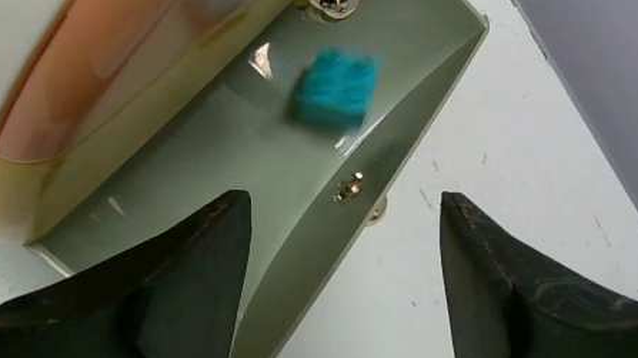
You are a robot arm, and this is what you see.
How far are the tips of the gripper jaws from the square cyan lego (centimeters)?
13.7 centimeters

